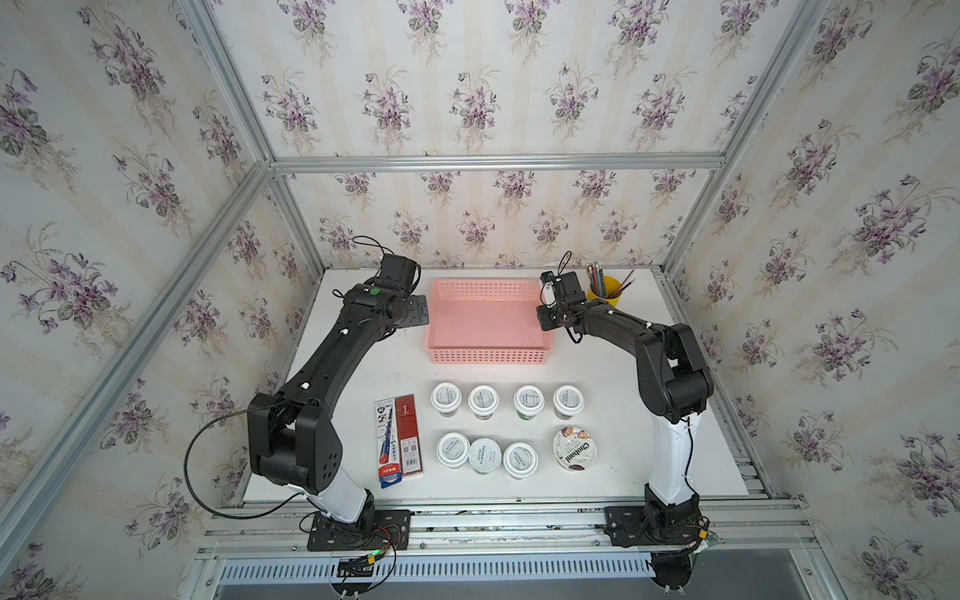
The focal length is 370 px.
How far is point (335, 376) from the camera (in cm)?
57.4
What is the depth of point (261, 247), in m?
0.950
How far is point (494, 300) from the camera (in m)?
1.140
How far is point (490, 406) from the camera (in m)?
0.842
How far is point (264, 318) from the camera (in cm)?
96.5
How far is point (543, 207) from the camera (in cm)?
111.0
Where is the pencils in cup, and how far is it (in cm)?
(592, 269), 99.4 cm
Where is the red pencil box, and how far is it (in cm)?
(409, 436), 86.0 cm
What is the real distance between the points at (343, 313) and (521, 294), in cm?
66.6
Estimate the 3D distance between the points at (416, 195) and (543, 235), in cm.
42.0
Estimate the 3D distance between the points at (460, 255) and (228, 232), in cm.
65.4
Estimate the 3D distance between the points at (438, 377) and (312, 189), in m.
0.641
